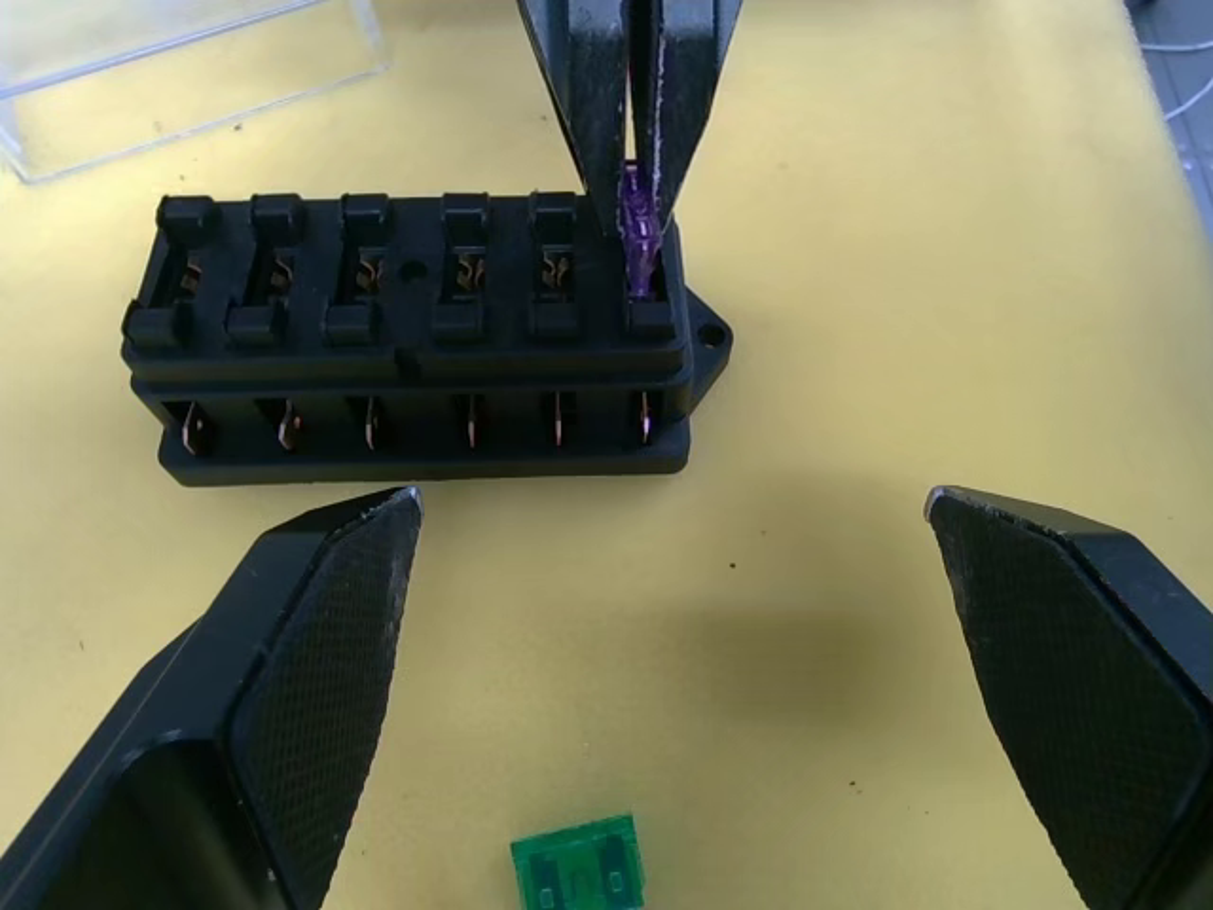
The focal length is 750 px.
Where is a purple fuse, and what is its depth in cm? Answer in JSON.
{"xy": [637, 213], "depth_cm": 10.9}
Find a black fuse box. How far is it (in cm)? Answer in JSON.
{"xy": [351, 336], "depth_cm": 10.9}
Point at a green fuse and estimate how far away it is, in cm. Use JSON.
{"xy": [582, 867], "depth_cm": 9.9}
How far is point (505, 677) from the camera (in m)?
0.115
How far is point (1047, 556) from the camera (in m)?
0.076
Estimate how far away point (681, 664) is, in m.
0.115
